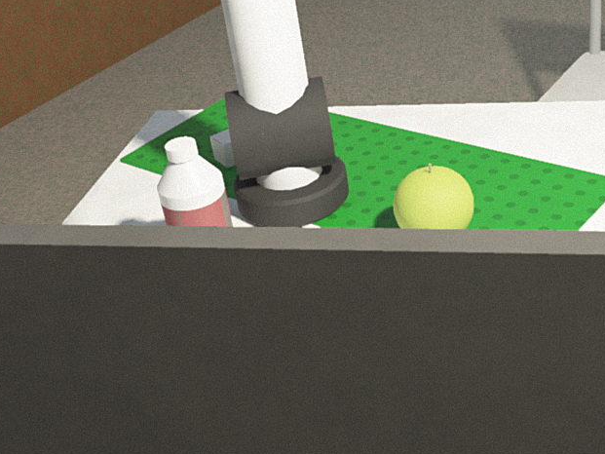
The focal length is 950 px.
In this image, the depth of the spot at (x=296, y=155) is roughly 102.0 cm.
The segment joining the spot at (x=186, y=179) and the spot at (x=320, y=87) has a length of 18.3 cm.
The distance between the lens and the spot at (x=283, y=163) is 102.5 cm.
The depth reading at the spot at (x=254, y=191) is 105.9 cm.
